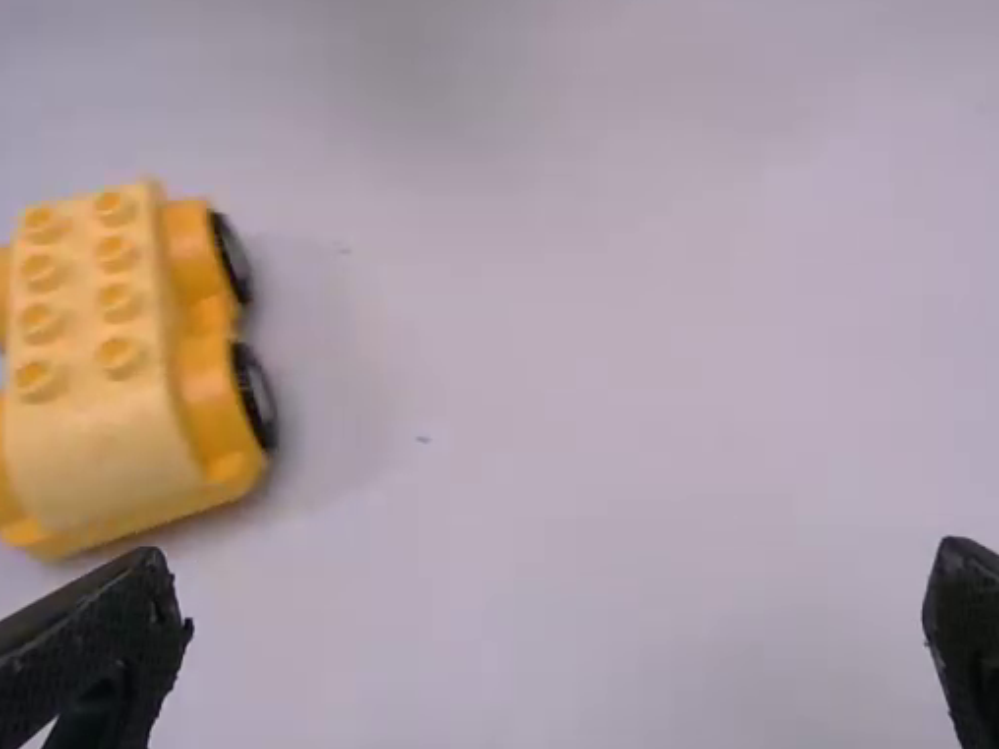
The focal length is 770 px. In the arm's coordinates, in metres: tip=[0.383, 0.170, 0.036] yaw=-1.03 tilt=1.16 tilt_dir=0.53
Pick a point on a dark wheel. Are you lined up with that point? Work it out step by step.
Dark wheel: at (233, 254)
Going straight down, the gripper lands at: (551, 727)
Offset right in the image ≈ -0.084 m
Offset up in the image ≈ 0.109 m
Image right, in the arm's axes = (cos(yaw), sin(yaw)) = (cos(-1.03), sin(-1.03)) = (0.515, -0.857)
Image up, in the arm's axes = (-sin(yaw), cos(yaw)) = (0.857, 0.515)
Move = offset right × image right + offset up × image up = -0.084 × (0.515, -0.857) + 0.109 × (0.857, 0.515) = (0.050, 0.128) m
Target = tip + move = (0.383, 0.170) + (0.050, 0.128) = (0.433, 0.298) m
Distance to move = √(0.050² + 0.128²) = 0.137 m
Lined up (within 0.02 m)? 0.137 ≥ 0.02, so no
